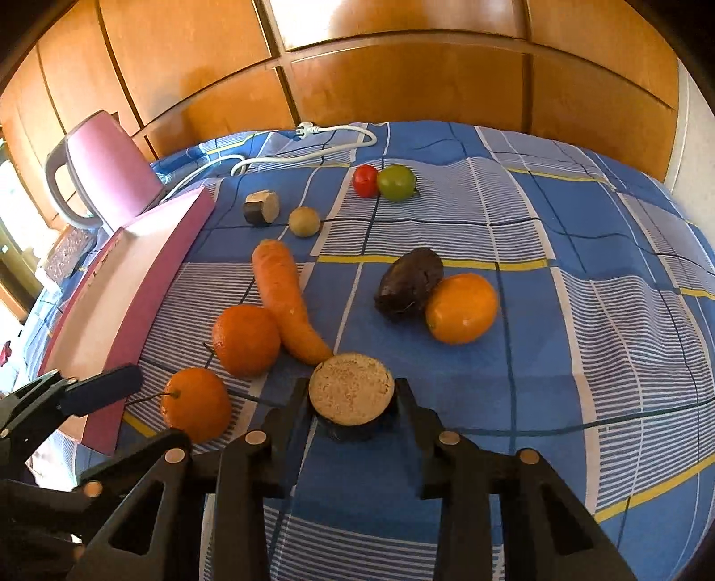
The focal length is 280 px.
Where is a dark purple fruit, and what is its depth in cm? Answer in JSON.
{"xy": [409, 284], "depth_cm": 13.0}
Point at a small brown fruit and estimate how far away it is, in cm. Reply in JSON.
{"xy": [304, 221], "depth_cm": 20.8}
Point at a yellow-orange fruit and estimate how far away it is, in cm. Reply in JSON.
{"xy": [463, 309], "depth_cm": 11.9}
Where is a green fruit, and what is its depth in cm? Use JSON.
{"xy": [397, 182], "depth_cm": 20.8}
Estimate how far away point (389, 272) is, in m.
0.144
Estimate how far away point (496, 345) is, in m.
0.129
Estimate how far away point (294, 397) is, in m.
0.101
